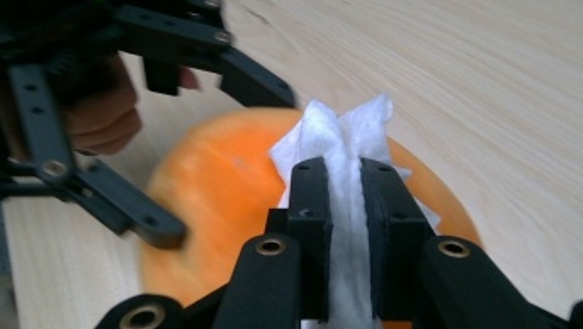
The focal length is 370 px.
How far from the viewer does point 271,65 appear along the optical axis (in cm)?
32.7

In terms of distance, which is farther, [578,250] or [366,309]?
[578,250]

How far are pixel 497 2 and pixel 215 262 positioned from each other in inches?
14.72

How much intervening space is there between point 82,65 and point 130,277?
0.393ft

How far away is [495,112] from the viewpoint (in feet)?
0.830

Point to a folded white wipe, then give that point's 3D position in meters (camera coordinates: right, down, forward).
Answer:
[344,178], at (0.014, 0.004, 0.095)

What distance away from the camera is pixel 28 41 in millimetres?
138

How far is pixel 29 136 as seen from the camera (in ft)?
0.402

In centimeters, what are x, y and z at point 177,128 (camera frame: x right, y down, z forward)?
(-8.8, -2.9, 29.1)

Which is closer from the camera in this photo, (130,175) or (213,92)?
(130,175)

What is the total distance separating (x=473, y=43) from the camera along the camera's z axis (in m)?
0.307

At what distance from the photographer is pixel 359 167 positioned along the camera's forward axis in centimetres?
9.8

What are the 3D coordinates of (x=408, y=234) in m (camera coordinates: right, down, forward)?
(0.023, 0.014, 0.072)

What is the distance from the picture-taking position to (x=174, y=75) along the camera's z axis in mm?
187

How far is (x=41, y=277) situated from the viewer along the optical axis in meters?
0.222

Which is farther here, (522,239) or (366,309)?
(522,239)

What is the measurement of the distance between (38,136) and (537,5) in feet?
1.308

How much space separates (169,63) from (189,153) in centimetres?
8.0
